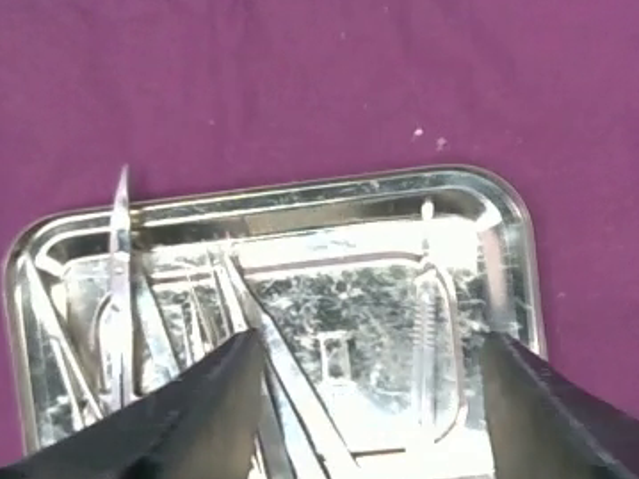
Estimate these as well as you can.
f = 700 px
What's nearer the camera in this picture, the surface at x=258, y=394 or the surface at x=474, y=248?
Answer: The surface at x=258, y=394
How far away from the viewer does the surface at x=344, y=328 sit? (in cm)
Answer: 32 cm
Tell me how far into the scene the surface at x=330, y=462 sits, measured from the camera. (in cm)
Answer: 32 cm
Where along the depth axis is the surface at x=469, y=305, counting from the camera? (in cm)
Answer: 31 cm
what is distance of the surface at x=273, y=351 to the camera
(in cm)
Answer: 33 cm
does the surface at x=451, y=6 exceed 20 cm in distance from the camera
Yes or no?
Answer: Yes
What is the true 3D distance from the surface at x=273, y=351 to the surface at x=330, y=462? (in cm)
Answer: 6 cm
